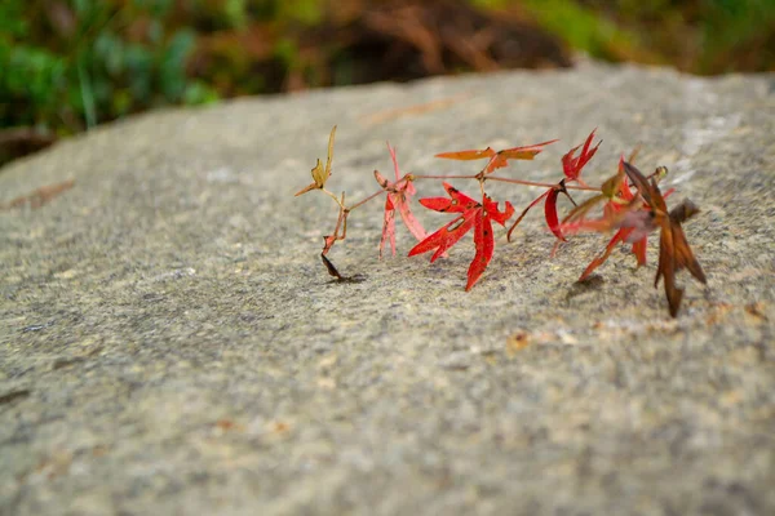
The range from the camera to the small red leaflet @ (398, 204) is 16.3 in.
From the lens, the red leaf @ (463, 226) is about 16.1 in away.
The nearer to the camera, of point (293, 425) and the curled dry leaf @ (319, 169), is point (293, 425).
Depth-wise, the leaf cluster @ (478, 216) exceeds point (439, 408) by 2.7 in.
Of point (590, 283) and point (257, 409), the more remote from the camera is point (590, 283).
